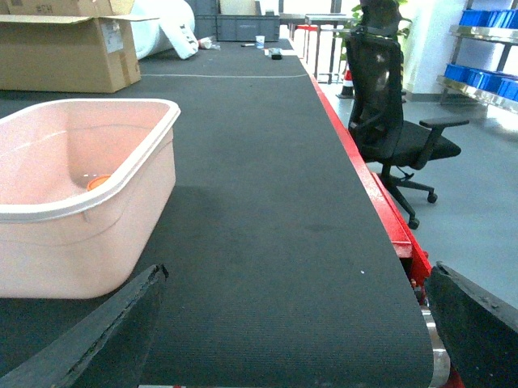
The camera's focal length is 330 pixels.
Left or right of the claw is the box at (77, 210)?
From what I can see, left.
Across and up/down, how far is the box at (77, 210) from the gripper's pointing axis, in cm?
Go 16.3 cm left and 6.7 cm down.
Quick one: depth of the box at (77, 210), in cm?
26.3 cm or so.
